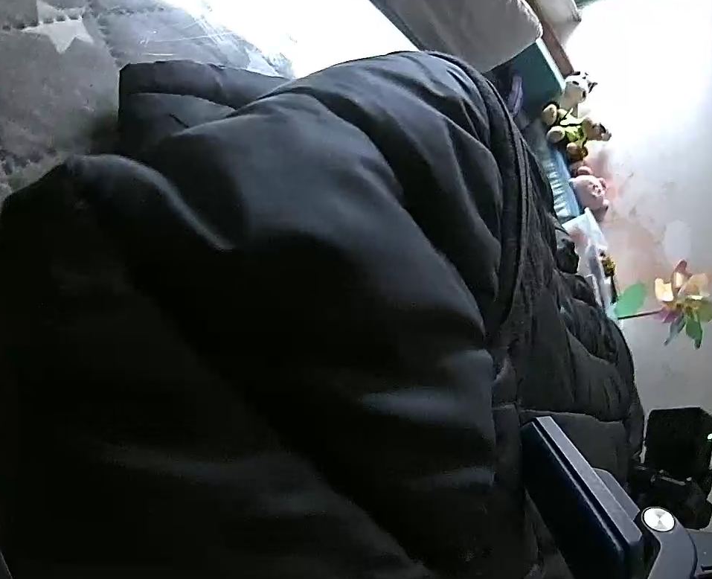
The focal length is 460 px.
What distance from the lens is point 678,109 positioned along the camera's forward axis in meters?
2.132

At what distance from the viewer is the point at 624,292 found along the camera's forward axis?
2.076 metres

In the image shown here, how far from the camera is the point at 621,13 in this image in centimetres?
248.8

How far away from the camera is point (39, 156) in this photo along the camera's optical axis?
0.148 m

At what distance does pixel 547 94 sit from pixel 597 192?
2.129 ft

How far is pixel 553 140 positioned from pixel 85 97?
2.645 m

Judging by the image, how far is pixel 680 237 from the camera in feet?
6.554

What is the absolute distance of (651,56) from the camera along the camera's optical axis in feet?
7.538

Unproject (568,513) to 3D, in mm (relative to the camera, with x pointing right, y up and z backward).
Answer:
(49, -50, -88)

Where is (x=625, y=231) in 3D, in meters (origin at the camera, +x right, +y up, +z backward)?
(1.474, 0.312, -2.214)

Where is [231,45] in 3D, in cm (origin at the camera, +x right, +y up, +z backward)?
(-7.2, 14.5, -24.2)

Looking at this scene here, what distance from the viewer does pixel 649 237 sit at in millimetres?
2114

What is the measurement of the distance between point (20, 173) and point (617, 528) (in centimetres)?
21.5

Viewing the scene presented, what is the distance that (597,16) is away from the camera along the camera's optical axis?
8.564ft

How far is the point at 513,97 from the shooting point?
7.264 ft
